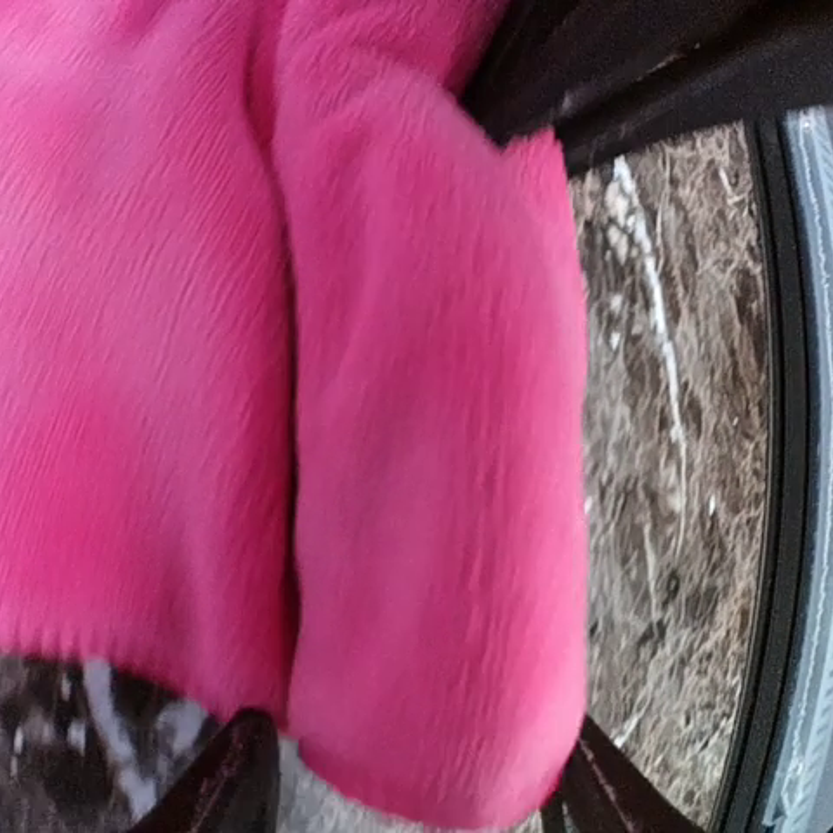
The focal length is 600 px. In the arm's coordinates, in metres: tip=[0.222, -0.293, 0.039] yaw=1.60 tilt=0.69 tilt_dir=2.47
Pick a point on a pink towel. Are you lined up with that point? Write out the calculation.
Pink towel: pixel (219, 316)
Going straight down, the gripper lands at: (409, 734)
Error right in the image ≈ -0.029 m
Error up in the image ≈ 0.071 m
Image right, in the arm's axes = (cos(yaw), sin(yaw)) = (cos(1.60), sin(1.60)) = (-0.029, 1.000)
Image up, in the arm's axes = (-sin(yaw), cos(yaw)) = (-1.000, -0.029)
Move = error right · image right + error up · image up = -0.029 · (-0.029, 1.000) + 0.071 · (-1.000, -0.029) = (-0.070, -0.031) m
New position = tip + move = (0.222, -0.293) + (-0.070, -0.031) = (0.152, -0.324) m
Distance to move = √((-0.070)² + (-0.031)²) = 0.077 m
Lined up (within 0.02 m)? 0.077 ≥ 0.02, so no
